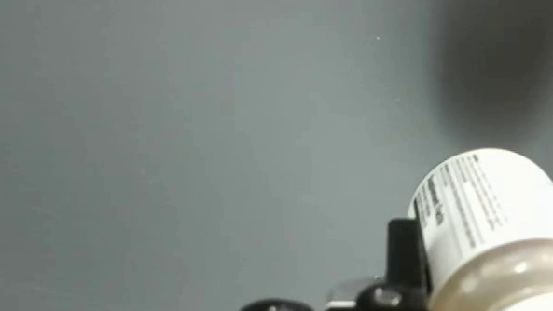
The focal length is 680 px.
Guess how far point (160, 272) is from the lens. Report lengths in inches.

Estimated at 13.7 inches.

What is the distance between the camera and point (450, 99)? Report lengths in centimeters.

Looks like 29.3 centimeters.

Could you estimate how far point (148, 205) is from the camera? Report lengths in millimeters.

Maybe 340 millimeters.

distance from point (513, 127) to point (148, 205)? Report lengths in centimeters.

Close to 17.4 centimeters.

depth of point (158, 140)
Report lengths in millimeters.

Close to 330 millimeters.

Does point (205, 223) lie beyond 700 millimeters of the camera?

No.

